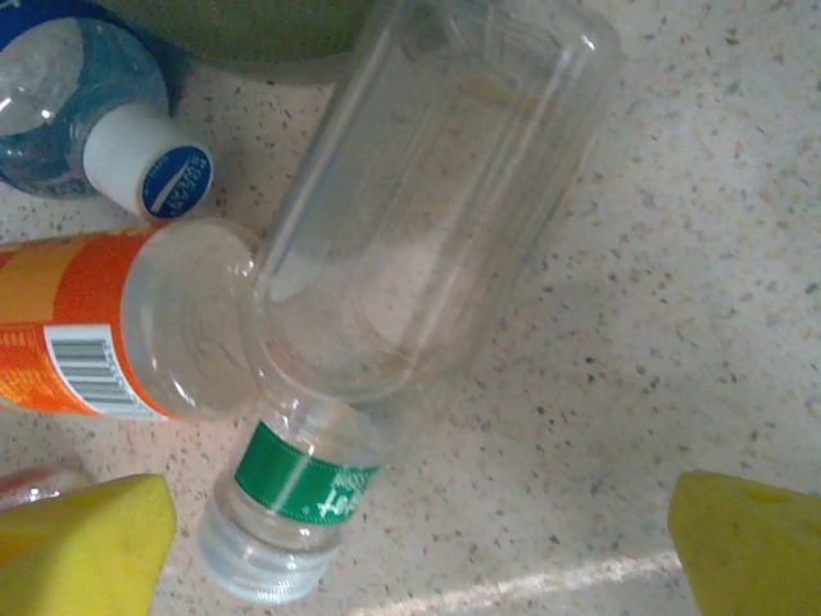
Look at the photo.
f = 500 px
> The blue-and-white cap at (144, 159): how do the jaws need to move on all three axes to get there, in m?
The arm brings its fingertips to the blue-and-white cap at (144, 159) by translating the gripper 0.076 m to the left, 0.049 m up and 0.074 m forward.
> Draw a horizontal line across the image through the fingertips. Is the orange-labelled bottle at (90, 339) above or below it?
The orange-labelled bottle at (90, 339) appears above the fingertips in the image.
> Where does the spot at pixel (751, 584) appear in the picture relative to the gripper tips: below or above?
In the picture, the spot at pixel (751, 584) is below the gripper tips.
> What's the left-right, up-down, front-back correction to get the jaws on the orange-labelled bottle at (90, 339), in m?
Along the gripper's own axes, the orange-labelled bottle at (90, 339) is offset from the fingertips by 0.081 m to the left, 0.012 m up and 0.039 m forward.
